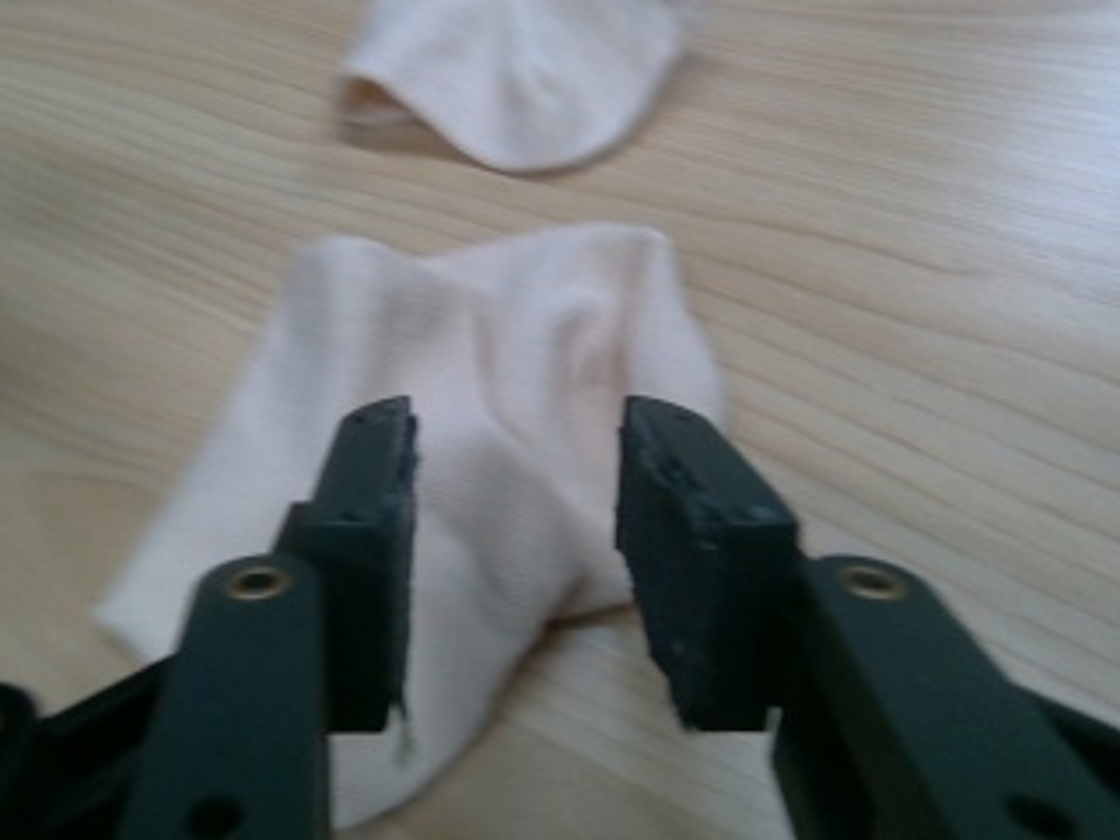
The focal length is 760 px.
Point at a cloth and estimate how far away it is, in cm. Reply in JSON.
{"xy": [533, 78], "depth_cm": 19.2}
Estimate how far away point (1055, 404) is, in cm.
13.2
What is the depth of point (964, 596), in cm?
11.9
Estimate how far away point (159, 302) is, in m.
0.19
